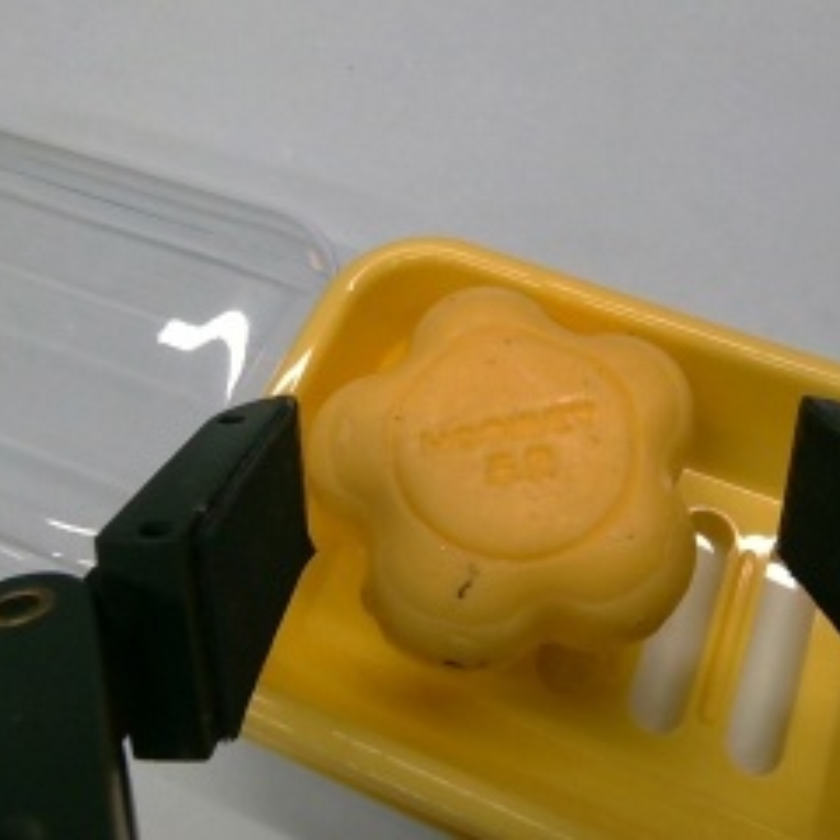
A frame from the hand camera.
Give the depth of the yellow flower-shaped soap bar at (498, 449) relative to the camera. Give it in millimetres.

114 millimetres.

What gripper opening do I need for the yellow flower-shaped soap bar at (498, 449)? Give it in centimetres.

5.6 centimetres.

